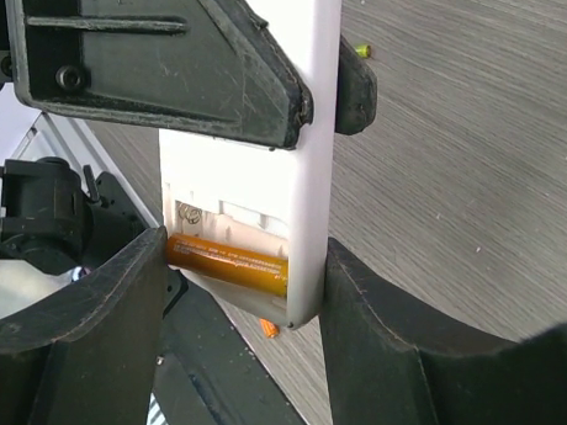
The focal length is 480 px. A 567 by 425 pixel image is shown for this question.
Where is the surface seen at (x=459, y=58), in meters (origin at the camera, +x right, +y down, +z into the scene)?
(0.130, -0.115, 0.361)

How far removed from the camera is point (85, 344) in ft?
0.23

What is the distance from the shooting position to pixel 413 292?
338 millimetres

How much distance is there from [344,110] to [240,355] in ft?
1.05

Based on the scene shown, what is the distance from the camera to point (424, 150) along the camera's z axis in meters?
0.36

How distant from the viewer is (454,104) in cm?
35.5

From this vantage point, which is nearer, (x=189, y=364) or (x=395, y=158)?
(x=395, y=158)

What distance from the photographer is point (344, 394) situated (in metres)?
0.10

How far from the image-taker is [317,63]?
0.10 metres

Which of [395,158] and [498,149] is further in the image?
[395,158]

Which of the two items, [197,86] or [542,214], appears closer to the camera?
[197,86]

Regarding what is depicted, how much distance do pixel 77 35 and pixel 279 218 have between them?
0.241 ft

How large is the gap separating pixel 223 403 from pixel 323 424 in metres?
0.09

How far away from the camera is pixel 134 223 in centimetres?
48.4

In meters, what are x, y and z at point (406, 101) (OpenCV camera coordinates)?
(0.094, -0.086, 0.375)

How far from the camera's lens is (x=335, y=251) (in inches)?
4.92

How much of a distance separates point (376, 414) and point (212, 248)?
0.06 m

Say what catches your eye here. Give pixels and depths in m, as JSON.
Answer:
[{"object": "remote", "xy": [317, 1], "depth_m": 0.095}, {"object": "battery", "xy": [223, 256], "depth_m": 0.124}]
